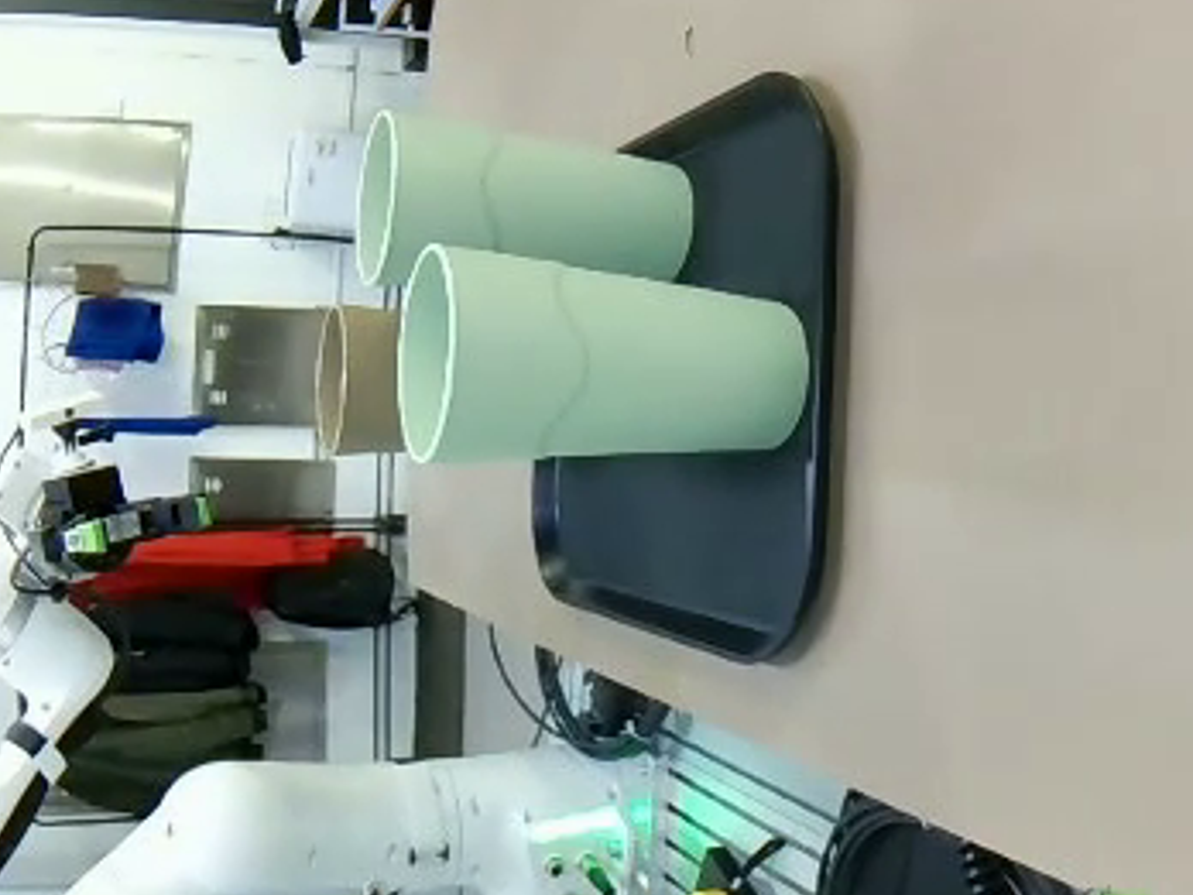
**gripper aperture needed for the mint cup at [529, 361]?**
72 millimetres

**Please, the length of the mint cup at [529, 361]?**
172 millimetres

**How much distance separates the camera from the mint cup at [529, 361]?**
451 millimetres

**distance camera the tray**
614 millimetres

